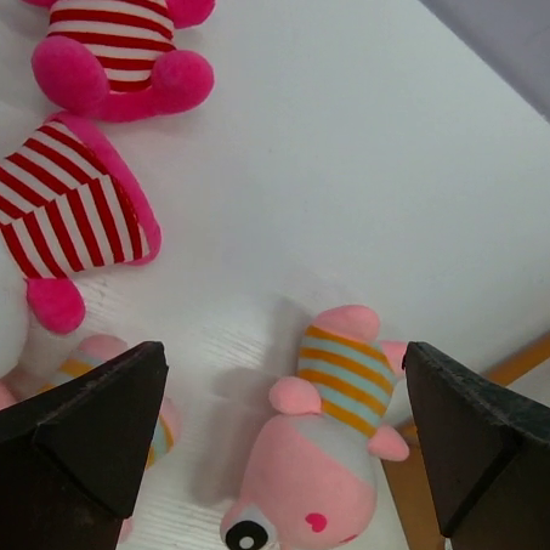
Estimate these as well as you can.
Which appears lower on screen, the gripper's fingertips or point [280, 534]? point [280, 534]
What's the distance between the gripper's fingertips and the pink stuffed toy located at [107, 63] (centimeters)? about 24.6 centimeters
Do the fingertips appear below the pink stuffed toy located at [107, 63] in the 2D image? yes
